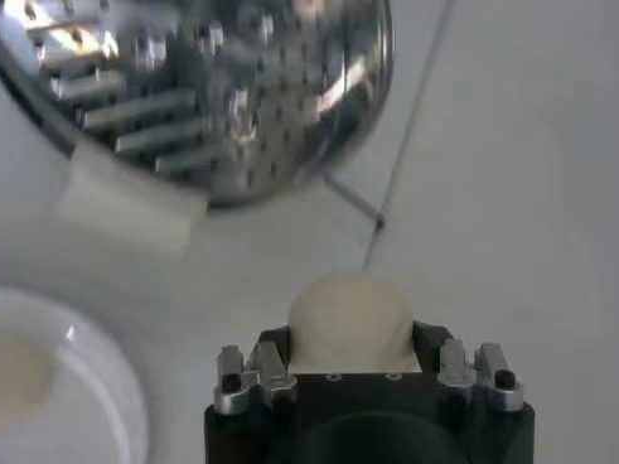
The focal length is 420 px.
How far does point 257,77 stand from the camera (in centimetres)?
37.5

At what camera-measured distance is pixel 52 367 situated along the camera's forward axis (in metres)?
0.41

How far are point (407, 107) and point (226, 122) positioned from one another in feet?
1.24

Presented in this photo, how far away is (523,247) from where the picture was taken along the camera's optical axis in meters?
0.67

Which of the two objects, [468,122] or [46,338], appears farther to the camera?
[468,122]

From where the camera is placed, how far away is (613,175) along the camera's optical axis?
30.68 inches

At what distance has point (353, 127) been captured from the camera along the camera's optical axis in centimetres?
34.5

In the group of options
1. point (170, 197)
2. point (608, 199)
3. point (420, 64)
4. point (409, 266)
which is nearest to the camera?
point (170, 197)

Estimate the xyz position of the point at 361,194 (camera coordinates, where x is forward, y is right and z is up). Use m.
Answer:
(0.594, 0.075, 0.053)

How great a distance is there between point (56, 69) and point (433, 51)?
56.8 cm

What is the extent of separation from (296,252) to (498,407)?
409 mm

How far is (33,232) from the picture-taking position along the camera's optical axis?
0.42 metres

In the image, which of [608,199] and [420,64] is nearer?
[420,64]

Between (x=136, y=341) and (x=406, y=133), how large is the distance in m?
0.47

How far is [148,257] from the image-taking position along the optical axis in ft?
1.52

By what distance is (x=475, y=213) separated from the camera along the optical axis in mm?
634

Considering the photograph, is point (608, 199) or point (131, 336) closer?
point (131, 336)

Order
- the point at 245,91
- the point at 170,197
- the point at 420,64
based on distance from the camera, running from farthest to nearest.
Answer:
the point at 420,64 > the point at 245,91 > the point at 170,197

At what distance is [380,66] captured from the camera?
36.0cm

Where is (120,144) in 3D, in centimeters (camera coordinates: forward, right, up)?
(32.4, -14.3, 6.6)

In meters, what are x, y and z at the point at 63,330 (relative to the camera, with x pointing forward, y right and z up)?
(0.401, -0.230, -0.093)

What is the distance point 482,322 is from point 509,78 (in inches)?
16.09

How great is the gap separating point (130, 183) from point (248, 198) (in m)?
0.08
